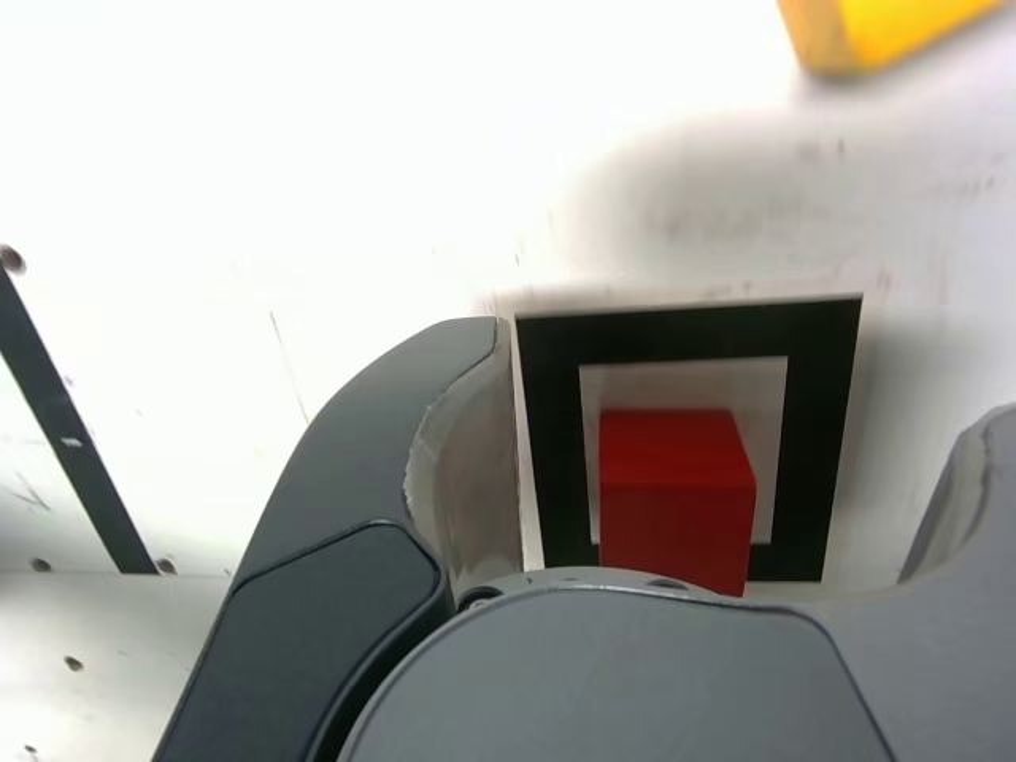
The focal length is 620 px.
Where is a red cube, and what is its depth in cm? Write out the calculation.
Pixel: (675, 469)
Endpoints: (600, 502), (754, 502)
Size in the image = 754 - 600 = 154 px
Physical size ≈ 3.9 cm
Depth = focal length * physical size / size in the image = 620 * 3.9 / 154 = 15.7 cm
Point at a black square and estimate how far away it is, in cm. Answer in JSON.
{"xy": [813, 334], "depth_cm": 17.7}
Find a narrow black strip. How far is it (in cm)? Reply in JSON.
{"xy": [29, 364], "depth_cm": 22.4}
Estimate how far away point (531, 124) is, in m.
0.163
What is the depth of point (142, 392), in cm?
22.2
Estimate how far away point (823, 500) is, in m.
0.201
